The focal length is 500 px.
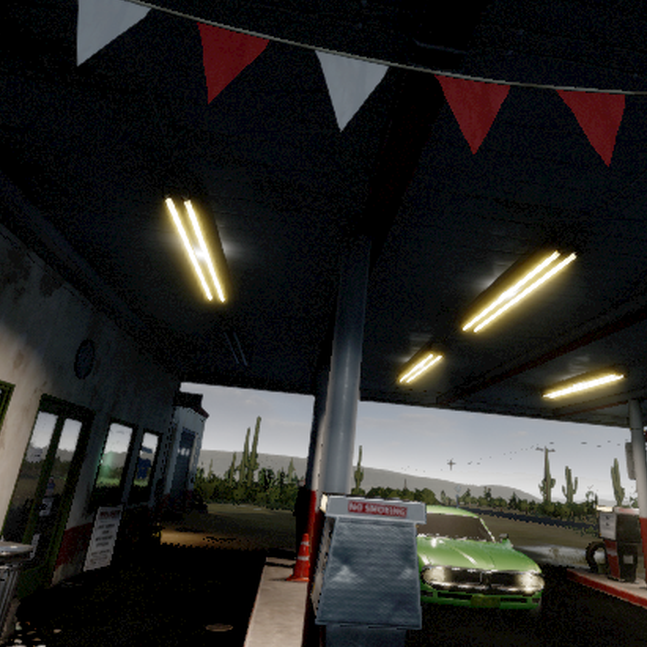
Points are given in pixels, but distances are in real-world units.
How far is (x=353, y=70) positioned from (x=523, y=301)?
5.43m

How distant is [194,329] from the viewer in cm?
1005

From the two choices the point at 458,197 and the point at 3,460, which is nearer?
the point at 458,197

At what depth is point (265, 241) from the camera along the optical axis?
19.0 feet

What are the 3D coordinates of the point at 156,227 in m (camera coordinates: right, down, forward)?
(-1.86, -1.10, 5.77)

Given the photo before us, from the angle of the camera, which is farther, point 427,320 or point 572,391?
point 572,391

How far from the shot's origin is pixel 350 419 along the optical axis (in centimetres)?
441

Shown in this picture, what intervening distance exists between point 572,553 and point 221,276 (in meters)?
17.7

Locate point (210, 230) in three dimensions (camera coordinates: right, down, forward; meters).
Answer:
(-1.23, -1.03, 5.58)

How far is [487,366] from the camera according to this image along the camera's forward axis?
10.5m

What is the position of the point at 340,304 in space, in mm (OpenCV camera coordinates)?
(173, -188, 4722)

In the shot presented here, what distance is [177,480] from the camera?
2132 cm

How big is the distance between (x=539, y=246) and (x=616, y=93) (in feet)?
10.7

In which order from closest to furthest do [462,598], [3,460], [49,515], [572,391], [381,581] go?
[381,581], [3,460], [462,598], [49,515], [572,391]

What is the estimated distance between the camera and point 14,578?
213 inches

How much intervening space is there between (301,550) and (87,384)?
4.43 meters

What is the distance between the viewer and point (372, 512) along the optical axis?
3.27 meters

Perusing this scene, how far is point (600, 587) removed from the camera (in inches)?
433

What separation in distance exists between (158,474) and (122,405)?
4.27 meters

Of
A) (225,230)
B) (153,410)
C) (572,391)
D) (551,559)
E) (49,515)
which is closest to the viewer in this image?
(225,230)

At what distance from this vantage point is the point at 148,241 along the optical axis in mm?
6175

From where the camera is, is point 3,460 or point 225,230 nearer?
point 225,230

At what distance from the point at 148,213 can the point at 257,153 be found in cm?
185
